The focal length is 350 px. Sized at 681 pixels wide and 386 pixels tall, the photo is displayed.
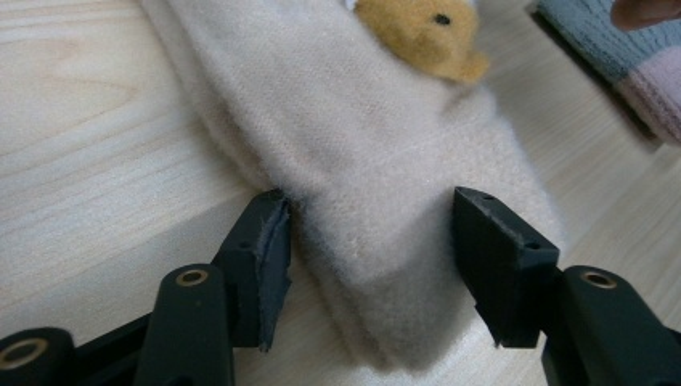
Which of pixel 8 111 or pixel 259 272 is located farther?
pixel 8 111

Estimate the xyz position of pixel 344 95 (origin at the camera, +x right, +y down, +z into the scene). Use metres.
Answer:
(0.001, -0.025, 0.091)

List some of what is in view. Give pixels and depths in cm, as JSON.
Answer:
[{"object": "cream glove", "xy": [362, 161], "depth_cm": 8.9}, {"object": "wooden table", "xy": [89, 121], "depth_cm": 10.4}]

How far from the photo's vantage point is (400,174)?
9.3cm

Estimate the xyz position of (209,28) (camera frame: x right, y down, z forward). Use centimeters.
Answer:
(-3.4, -4.3, 9.0)

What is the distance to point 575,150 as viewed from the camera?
178mm

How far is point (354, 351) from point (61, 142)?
104mm

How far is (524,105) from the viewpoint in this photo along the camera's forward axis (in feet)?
0.579

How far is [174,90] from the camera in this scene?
0.116 metres

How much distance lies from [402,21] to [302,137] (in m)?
0.043

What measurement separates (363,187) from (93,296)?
76 millimetres

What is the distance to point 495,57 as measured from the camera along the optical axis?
0.595 ft

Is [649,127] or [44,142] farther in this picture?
[649,127]

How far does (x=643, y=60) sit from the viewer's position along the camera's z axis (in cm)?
20.1

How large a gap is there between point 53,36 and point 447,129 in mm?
126

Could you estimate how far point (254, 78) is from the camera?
86mm

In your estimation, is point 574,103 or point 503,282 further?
point 574,103

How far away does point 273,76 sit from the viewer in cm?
8.6
